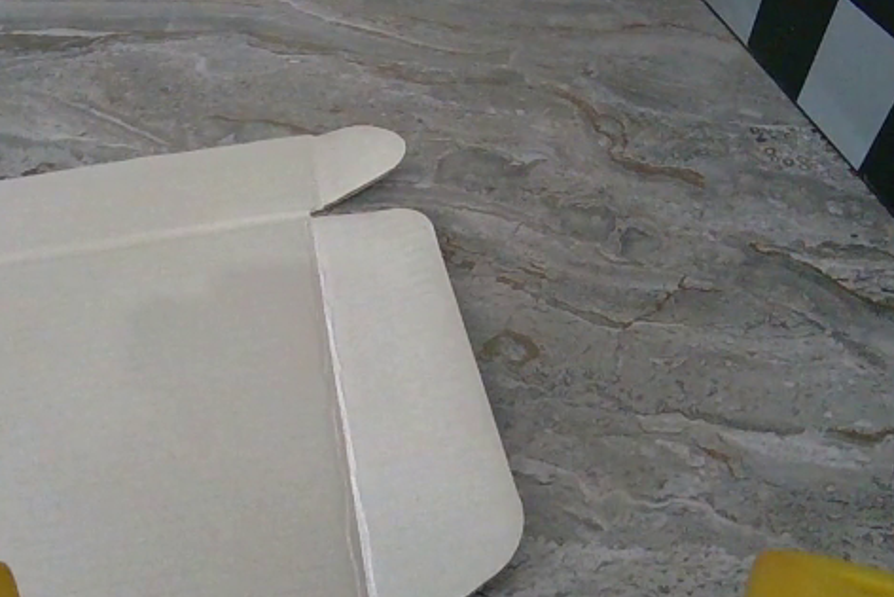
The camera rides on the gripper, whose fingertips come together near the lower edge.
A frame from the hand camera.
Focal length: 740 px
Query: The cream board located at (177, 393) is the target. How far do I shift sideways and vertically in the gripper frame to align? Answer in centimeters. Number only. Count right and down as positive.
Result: -5.4, 3.2
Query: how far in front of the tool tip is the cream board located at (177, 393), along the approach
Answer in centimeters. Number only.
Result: 10.2
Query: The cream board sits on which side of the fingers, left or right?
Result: left
